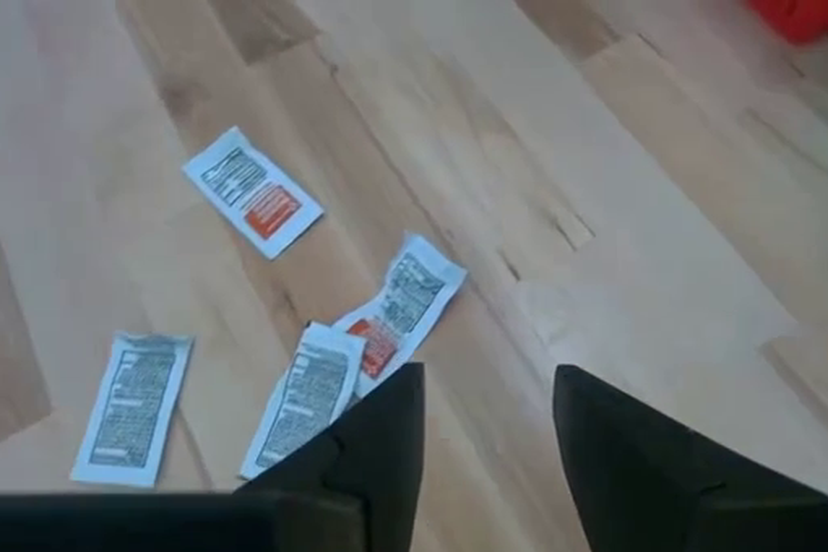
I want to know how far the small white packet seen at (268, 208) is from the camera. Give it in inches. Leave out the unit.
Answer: 8.9
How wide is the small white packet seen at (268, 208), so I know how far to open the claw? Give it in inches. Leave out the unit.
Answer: 1.2
